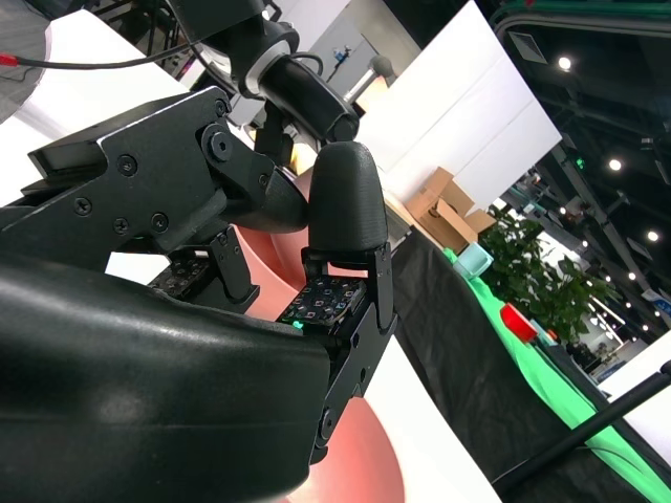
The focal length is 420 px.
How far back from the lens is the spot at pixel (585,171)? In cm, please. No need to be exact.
476 cm.
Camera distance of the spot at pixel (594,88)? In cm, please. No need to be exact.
405 cm.
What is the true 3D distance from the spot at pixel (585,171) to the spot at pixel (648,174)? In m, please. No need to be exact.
0.64 m.
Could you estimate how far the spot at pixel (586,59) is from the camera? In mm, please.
3908 mm.
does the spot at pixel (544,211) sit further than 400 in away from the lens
No.
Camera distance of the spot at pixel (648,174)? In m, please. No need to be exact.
4.60 m.
